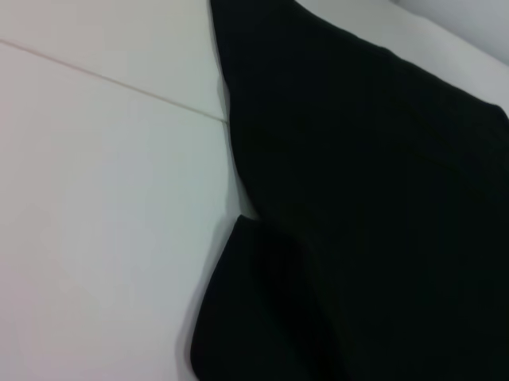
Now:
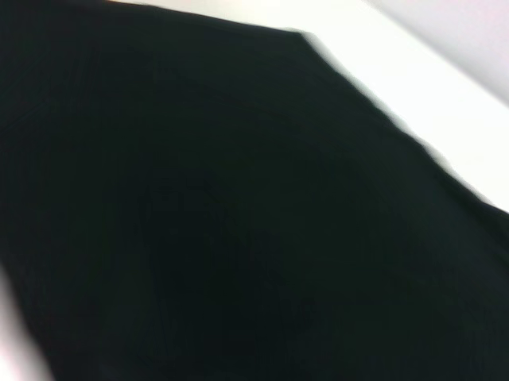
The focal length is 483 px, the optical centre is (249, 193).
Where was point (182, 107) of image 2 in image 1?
[408, 135]
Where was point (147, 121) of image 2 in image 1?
[383, 136]
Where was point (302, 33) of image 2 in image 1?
[503, 110]
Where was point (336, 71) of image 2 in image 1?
out of view
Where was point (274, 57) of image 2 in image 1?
[478, 121]
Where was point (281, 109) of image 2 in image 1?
[482, 165]
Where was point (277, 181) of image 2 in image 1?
[478, 220]
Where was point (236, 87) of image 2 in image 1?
[448, 135]
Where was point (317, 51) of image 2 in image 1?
out of view
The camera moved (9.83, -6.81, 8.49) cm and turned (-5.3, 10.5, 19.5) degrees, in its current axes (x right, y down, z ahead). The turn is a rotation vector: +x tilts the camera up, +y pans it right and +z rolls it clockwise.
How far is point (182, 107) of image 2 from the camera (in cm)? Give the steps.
In image 1: (408, 135)
Lens distortion: small
Corrected for the turn = (408, 135) rotated by (5.3, -10.5, -19.5) degrees = (283, 58)
Shift in x = 283 - 182 = 101 px
Pixels from centre = 283 - 249 = 34 px
Depth = (focal length × move right - pixels from centre × move ahead) / shift = (483 × 9.83 - 34 × 8.49) / 101 = (4747.89 - 288.66) / 101 = 4459.23 / 101 = 44.2 cm
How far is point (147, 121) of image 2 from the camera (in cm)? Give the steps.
In image 1: (383, 136)
Lens distortion: small
Corrected for the turn = (383, 136) rotated by (5.3, -10.5, -19.5) degrees = (261, 67)
Shift in x = 261 - 147 = 114 px
Pixels from centre = 261 - 249 = 12 px
Depth = (focal length × move right - pixels from centre × move ahead) / shift = (483 × 9.83 - 12 × 8.49) / 114 = (4747.89 - 101.88) / 114 = 4646.01 / 114 = 40.8 cm
